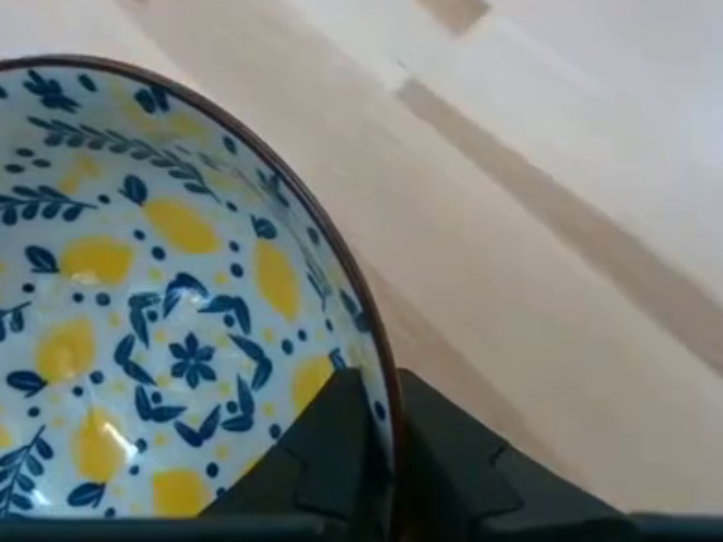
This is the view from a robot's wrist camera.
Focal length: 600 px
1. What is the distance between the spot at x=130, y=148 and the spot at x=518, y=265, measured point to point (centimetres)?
10.9 centimetres.
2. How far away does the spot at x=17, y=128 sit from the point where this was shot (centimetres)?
11.7 centimetres.
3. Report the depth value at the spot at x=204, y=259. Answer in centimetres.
13.2 centimetres.
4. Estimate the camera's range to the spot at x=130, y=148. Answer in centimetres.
12.0 centimetres.
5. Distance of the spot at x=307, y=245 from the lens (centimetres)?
10.4 centimetres.
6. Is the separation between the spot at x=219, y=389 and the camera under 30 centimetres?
Yes.
